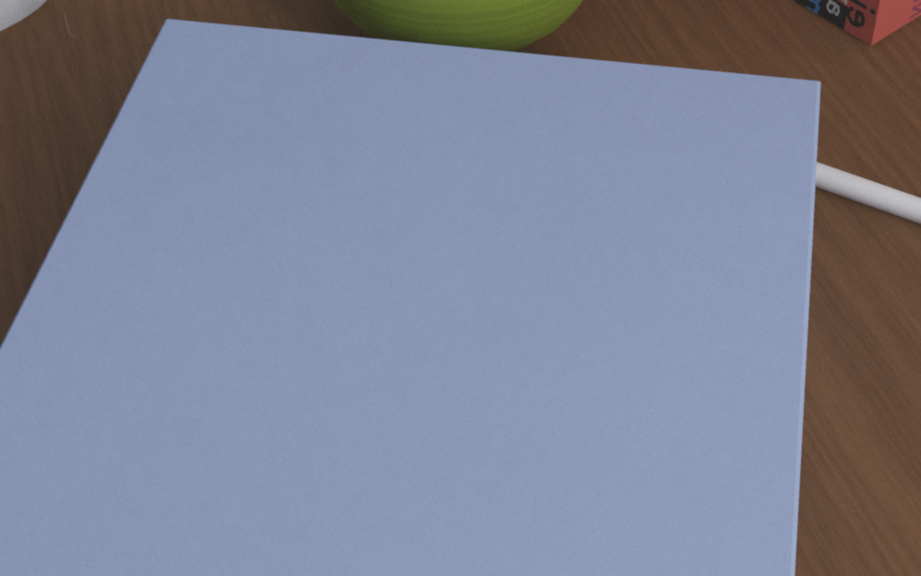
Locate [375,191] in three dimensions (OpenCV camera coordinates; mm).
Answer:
(-17, -19, 328)

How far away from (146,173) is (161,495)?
0.269 ft

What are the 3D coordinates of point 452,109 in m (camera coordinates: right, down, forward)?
(-0.002, -0.037, 0.345)

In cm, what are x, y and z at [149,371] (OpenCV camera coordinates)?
(-5.6, 1.5, 29.6)

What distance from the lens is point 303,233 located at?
32.0cm

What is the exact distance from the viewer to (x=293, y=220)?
0.323m

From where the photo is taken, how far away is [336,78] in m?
0.353

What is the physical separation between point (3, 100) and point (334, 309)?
157mm

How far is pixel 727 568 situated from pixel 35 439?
4.74 inches

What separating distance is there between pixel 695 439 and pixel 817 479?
0.195ft

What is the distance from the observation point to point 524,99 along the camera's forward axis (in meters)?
0.347

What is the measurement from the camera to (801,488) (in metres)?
0.330

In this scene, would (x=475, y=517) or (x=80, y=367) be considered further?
(x=80, y=367)

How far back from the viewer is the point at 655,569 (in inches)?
10.41

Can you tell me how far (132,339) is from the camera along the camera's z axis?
0.990 feet

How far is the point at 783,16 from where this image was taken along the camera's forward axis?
1.437 ft

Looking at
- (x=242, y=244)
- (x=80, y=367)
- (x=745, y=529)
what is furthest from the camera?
(x=242, y=244)

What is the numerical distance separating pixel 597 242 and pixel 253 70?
0.295 feet

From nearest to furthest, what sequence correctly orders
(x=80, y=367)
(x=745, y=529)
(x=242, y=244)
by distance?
(x=745, y=529) → (x=80, y=367) → (x=242, y=244)

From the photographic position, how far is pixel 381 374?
294 millimetres

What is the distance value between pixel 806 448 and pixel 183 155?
0.463 ft

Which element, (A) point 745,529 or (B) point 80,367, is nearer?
(A) point 745,529
